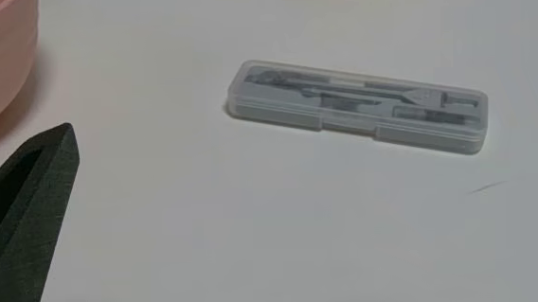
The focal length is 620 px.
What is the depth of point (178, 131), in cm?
31.2
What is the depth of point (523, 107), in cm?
31.8
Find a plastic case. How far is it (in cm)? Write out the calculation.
Position in the image: (357, 107)
Edge pixels: (231, 85), (488, 125)
Span in pixels = √((488 - 231)² + (125 - 85)²) = 260 px
Real span ≈ 12.9 cm
Distance = focal length × real span / span in pixels = 620 × 12.9 / 260 = 30.8 cm
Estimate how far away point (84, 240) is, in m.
0.258
